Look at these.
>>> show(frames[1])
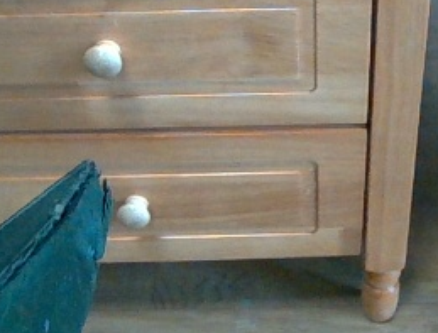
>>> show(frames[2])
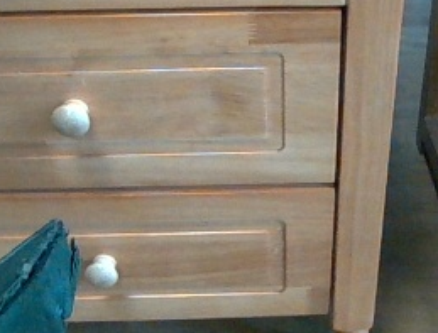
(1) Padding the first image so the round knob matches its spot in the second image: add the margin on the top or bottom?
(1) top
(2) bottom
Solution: 1
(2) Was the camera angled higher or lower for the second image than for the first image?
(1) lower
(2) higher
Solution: 2
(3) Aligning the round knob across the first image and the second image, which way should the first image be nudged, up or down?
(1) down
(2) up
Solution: 1
